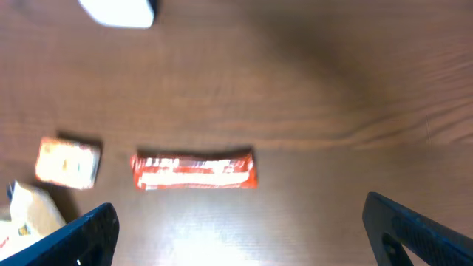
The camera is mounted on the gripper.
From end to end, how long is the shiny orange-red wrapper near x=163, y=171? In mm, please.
173 millimeters
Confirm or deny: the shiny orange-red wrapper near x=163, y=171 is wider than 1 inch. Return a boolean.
true
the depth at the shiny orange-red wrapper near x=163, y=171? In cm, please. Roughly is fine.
34 centimeters
